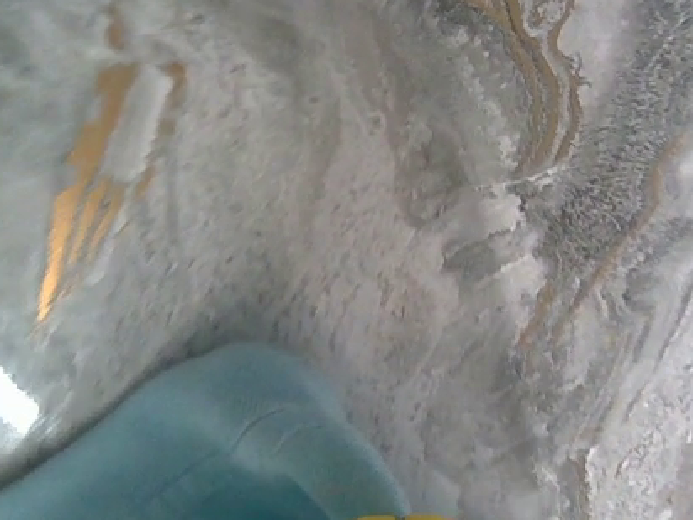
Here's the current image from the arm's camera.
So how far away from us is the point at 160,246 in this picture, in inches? I'd say 5 inches.
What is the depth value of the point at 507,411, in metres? 0.19 metres or so.
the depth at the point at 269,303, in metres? The camera is 0.14 metres from the point at 269,303.
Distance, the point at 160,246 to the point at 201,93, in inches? Best guess: 1 inch.
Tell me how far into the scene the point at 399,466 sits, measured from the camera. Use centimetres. Approximately 18 centimetres.
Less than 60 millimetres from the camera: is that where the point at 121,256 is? no
